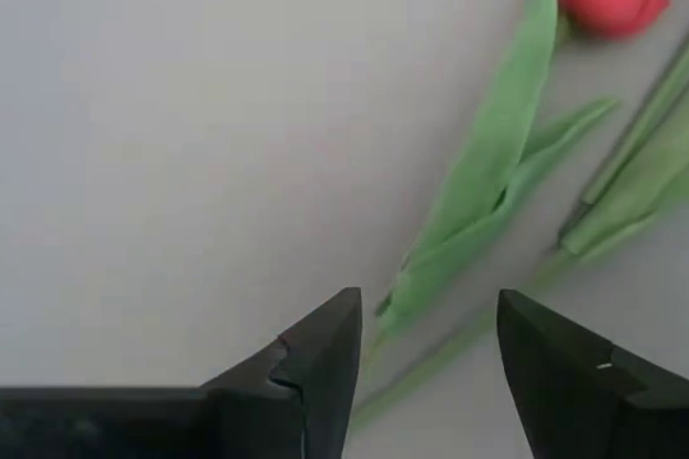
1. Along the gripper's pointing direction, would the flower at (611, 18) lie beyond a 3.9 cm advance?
no
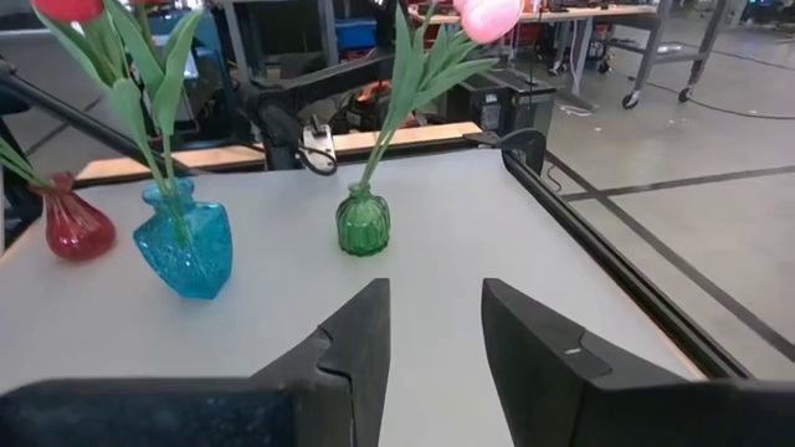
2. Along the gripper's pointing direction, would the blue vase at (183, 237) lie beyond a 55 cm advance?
no
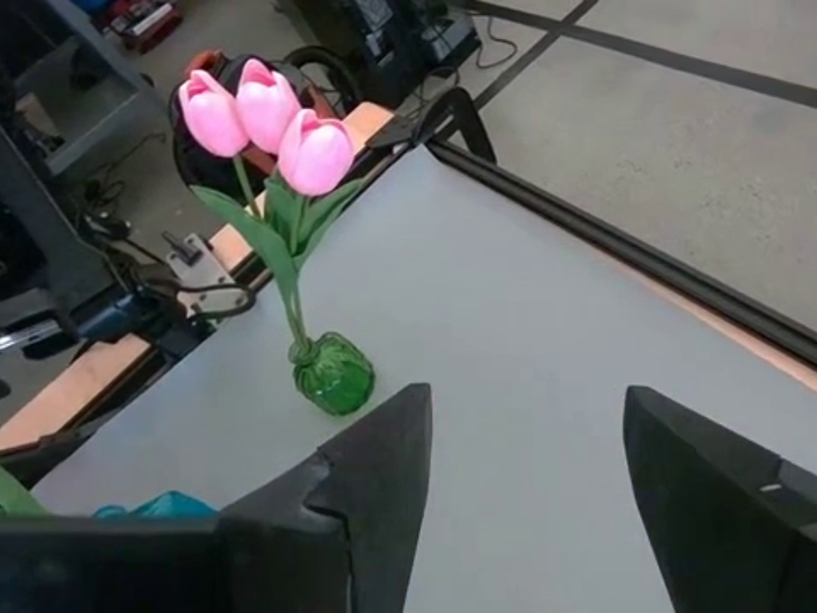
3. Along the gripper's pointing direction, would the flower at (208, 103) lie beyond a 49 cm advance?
no
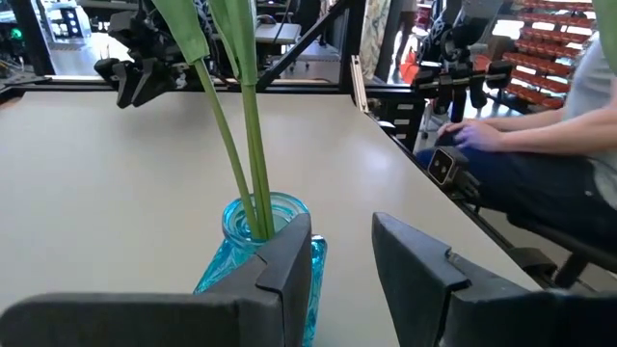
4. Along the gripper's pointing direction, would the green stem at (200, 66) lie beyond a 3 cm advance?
yes
